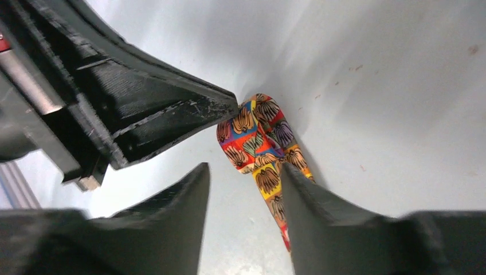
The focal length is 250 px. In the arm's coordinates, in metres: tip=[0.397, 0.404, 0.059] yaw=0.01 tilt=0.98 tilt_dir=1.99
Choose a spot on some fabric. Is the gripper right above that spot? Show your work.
Fabric: pixel (257, 141)
Going straight down, the gripper lands at: (267, 162)
Offset right in the picture ≈ -0.004 m
Offset up in the picture ≈ 0.015 m
Picture right, in the arm's axes = (cos(yaw), sin(yaw)) = (cos(0.01), sin(0.01)) = (1.000, 0.010)
Picture up, in the arm's axes = (-sin(yaw), cos(yaw)) = (-0.010, 1.000)
Move = offset right · picture right + offset up · picture up = -0.004 · (1.000, 0.010) + 0.015 · (-0.010, 1.000) = (-0.004, 0.015) m
New position = tip + move = (0.397, 0.404) + (-0.004, 0.015) = (0.393, 0.419) m
Distance to move = √((-0.004)² + 0.015²) = 0.016 m
Lined up (within 0.02 m)? 0.016 < 0.02, so yes
